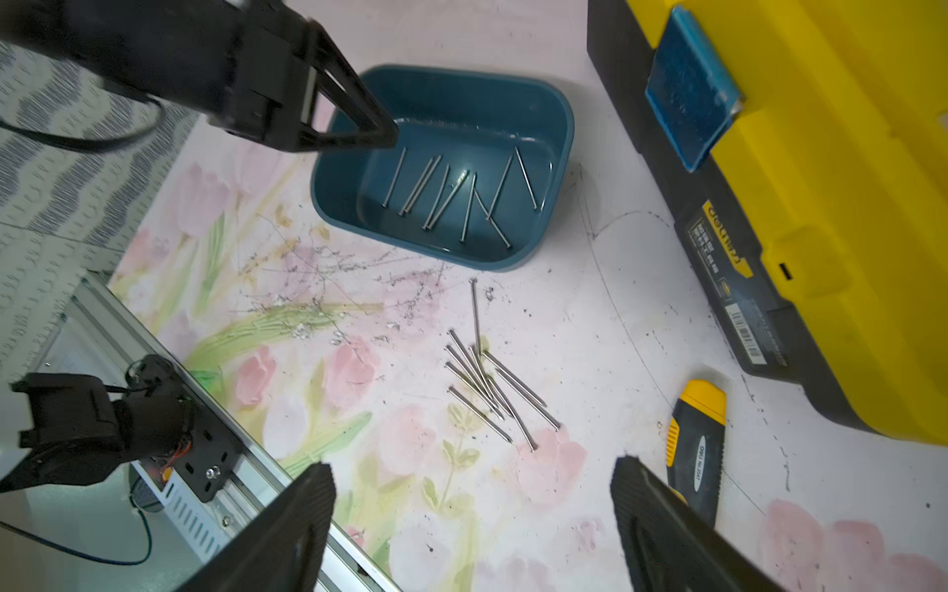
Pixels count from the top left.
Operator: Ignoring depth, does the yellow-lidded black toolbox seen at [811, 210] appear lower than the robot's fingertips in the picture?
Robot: no
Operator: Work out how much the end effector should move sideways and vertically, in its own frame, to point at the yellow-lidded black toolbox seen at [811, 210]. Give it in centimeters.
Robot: right 14.3 centimeters, up 5.3 centimeters
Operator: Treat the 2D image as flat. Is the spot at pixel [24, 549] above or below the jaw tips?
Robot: below
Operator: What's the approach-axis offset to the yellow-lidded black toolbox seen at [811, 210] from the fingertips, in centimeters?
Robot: 7.8 centimeters
